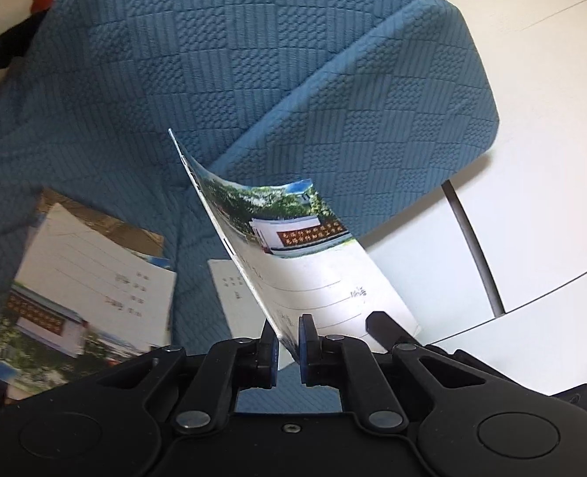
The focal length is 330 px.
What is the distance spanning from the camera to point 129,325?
0.302 metres

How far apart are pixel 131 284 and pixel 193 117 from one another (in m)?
0.255

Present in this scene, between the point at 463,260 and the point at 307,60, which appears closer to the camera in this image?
the point at 307,60

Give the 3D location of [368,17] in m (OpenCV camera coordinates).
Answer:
(0.099, -0.294, 0.359)

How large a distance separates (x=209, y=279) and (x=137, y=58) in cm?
34.1

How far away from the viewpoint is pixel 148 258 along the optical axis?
1.206ft

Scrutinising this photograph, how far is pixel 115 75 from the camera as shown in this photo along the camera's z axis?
0.365 meters

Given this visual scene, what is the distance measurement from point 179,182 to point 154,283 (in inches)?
8.51

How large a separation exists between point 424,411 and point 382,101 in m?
0.465

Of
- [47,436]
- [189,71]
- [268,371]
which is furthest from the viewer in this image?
[189,71]

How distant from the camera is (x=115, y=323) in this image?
0.291 metres

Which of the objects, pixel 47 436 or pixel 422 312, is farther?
pixel 422 312

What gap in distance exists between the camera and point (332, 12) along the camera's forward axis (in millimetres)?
352

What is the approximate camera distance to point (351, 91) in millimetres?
422

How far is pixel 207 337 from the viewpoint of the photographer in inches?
17.07

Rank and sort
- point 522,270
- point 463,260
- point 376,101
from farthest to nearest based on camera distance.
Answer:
point 463,260, point 522,270, point 376,101

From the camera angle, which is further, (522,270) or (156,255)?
(522,270)

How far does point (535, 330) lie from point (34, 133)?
2.856 ft

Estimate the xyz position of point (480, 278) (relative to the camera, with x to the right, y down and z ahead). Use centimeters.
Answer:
(37.5, 7.8, 58.3)

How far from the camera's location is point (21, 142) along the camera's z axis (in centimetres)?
30.0

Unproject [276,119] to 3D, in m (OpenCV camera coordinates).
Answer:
(-0.023, -0.167, 0.442)

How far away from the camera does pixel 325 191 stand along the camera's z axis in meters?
0.577

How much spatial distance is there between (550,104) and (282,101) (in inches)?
25.06
